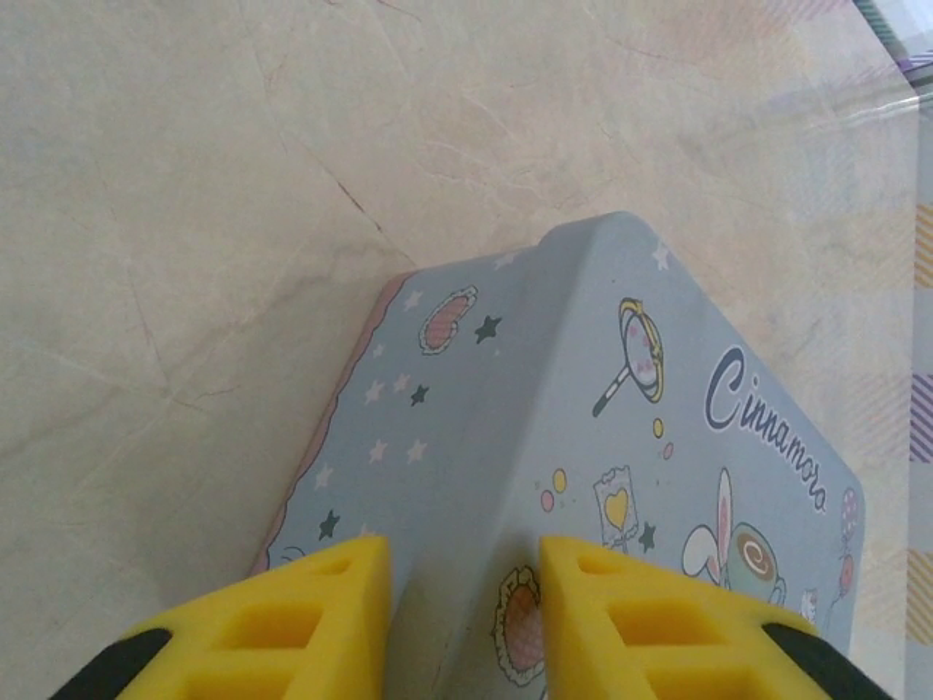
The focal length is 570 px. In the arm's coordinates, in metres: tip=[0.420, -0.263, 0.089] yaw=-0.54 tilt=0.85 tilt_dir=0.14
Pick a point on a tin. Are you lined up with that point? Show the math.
Tin: at (583, 439)
Where the gripper would land if lowered vertically: (463, 568)
Error right in the image ≈ 0.018 m
Error up in the image ≈ 0.020 m
Image right, in the arm's axes = (cos(yaw), sin(yaw)) = (cos(-0.54), sin(-0.54)) = (0.858, -0.514)
Image up, in the arm's axes = (-sin(yaw), cos(yaw)) = (0.514, 0.858)
Move = error right × image right + error up × image up = 0.018 × (0.858, -0.514) + 0.020 × (0.514, 0.858) = (0.026, 0.008) m
Target = tip + move = (0.420, -0.263) + (0.026, 0.008) = (0.446, -0.255) m
Distance to move = √(0.026² + 0.008²) = 0.027 m
Lined up (within 0.02 m)? 0.027 ≥ 0.02, so no
